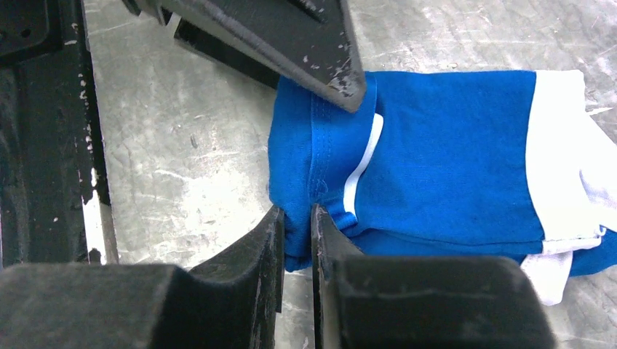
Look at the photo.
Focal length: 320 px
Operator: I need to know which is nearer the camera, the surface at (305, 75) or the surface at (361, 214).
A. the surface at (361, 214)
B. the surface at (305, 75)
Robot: B
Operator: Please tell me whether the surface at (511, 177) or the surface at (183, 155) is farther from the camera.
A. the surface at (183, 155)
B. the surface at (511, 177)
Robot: A
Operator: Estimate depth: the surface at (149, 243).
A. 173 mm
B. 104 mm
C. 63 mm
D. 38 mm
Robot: A
